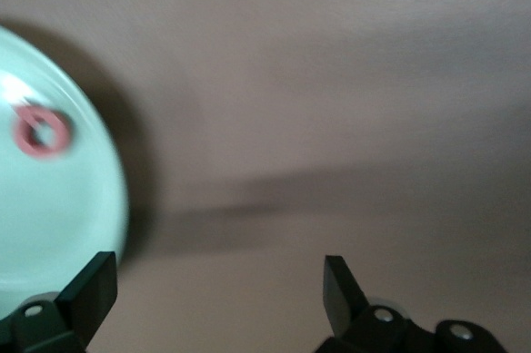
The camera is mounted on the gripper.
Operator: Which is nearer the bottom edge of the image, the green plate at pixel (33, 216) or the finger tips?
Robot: the finger tips
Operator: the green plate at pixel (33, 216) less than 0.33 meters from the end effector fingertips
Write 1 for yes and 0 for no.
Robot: 1
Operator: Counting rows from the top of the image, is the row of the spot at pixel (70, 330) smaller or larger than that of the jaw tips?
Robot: larger
